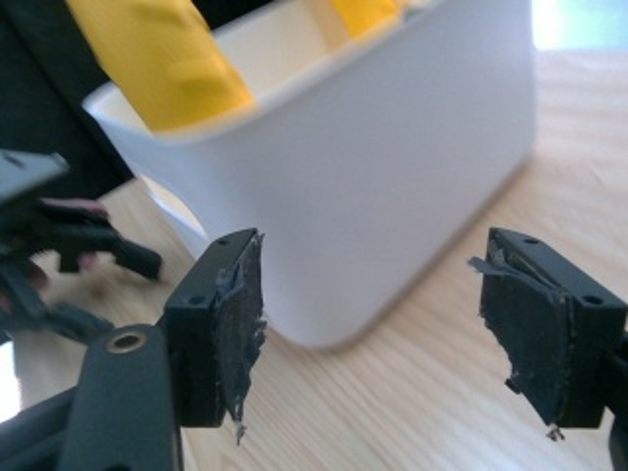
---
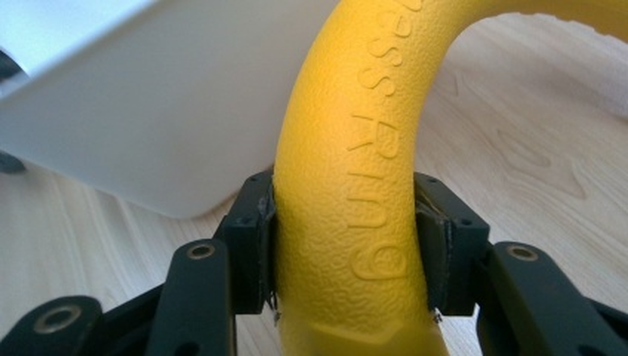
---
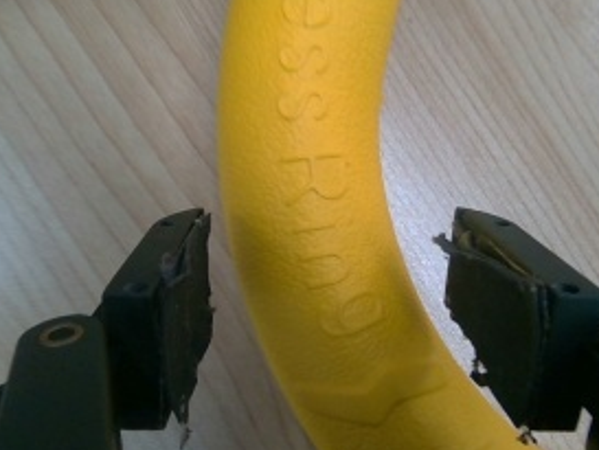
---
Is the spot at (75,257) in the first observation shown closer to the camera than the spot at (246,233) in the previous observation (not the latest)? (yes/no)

No

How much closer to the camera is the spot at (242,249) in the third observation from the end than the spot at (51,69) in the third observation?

1.9in

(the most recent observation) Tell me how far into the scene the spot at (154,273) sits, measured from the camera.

2.9in

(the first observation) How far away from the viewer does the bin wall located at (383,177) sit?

8.5in

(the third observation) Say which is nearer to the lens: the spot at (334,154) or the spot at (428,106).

The spot at (334,154)

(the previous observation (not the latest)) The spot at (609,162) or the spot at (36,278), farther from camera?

The spot at (36,278)

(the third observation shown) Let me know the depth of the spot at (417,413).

4.0in

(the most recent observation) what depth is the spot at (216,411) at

5.5in

